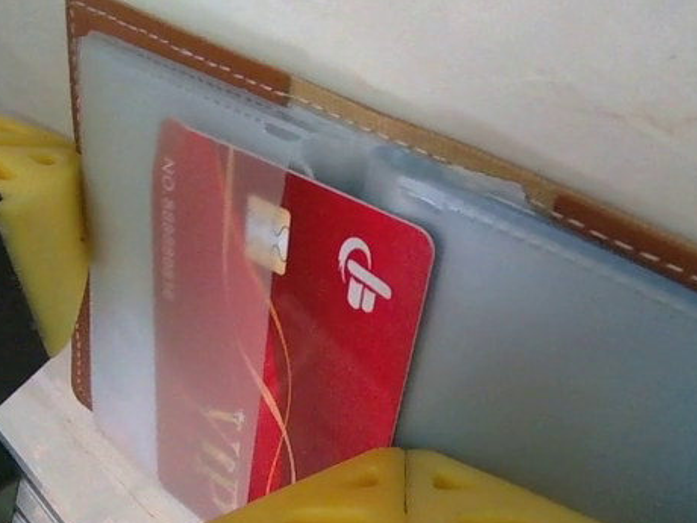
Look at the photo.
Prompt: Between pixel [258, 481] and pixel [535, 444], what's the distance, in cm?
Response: ~5.9 centimeters.

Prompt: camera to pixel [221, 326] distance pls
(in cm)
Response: ~11.1 centimeters.

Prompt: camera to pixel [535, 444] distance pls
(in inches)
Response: ~3.2 inches.

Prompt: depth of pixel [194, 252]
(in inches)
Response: ~4.3 inches.

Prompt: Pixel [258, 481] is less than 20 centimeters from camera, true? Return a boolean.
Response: True

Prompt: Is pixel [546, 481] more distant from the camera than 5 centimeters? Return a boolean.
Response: True

